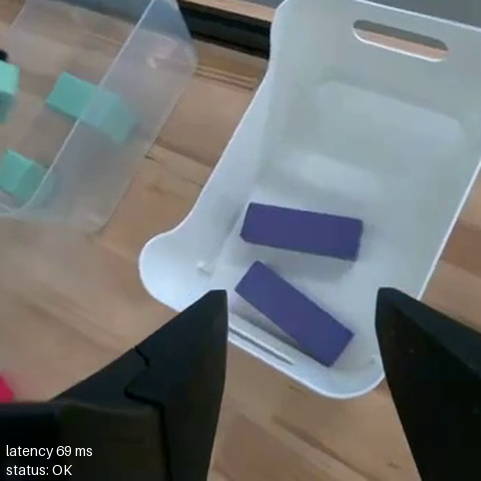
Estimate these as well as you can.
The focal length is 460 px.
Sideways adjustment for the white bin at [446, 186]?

Right 10.5cm

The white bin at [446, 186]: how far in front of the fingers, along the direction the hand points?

18.4cm

